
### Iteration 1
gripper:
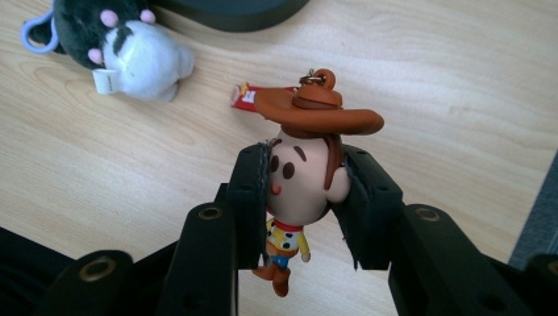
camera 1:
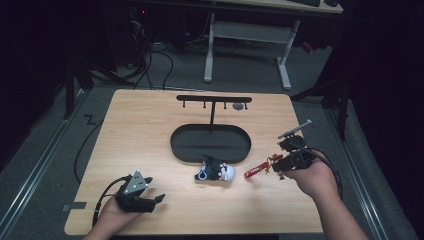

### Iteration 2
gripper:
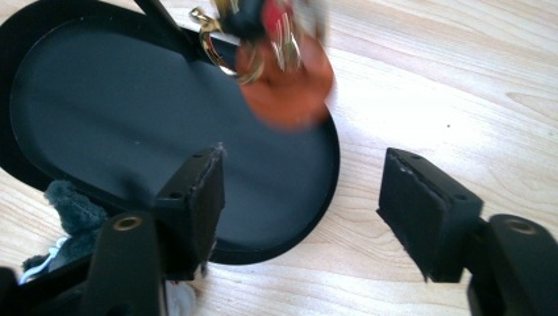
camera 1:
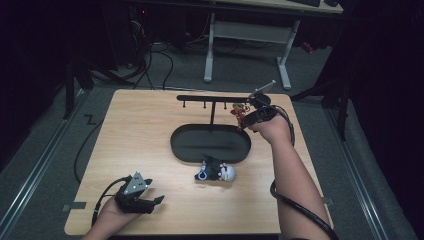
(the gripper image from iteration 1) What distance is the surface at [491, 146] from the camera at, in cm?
23.2
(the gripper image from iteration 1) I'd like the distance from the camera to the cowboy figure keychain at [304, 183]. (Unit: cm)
8.9
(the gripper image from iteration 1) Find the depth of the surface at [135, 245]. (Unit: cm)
24.5
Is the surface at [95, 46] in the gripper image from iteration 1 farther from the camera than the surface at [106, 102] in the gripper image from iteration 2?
No.
